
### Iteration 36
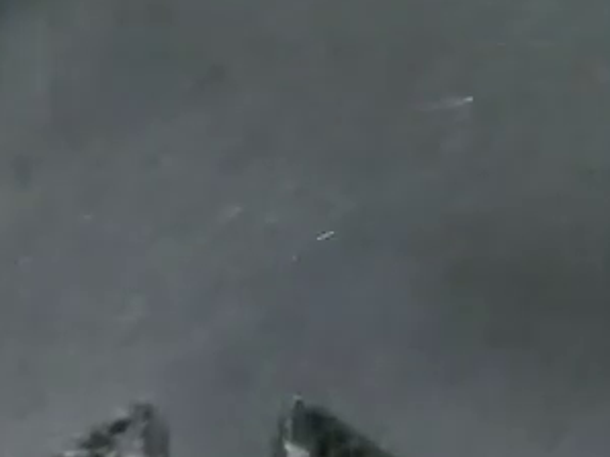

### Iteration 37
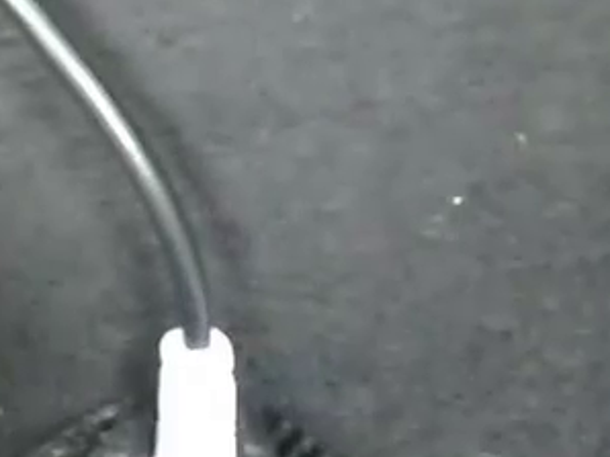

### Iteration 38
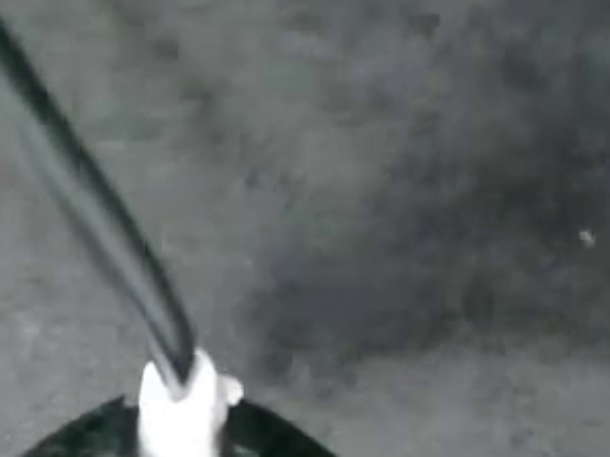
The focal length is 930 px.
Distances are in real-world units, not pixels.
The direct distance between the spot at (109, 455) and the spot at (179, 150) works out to 4.0cm.
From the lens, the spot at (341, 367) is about 13.9cm away.
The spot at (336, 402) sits 14.9cm from the camera.
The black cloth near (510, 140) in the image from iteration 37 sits 11.5cm from the camera.
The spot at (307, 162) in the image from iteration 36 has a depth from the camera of 19.8cm.
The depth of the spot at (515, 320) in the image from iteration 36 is 21.1cm.
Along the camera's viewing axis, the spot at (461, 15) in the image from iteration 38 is 8.3cm out.
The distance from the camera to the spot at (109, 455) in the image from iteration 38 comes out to 11.4cm.
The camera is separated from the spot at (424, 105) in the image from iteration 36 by 19.8cm.
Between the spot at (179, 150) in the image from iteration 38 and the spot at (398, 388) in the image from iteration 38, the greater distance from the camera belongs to the spot at (398, 388) in the image from iteration 38.
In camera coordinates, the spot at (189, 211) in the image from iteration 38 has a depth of 11.4cm.
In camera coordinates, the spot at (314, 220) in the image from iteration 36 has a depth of 20.1cm.
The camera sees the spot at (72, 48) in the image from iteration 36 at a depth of 18.9cm.
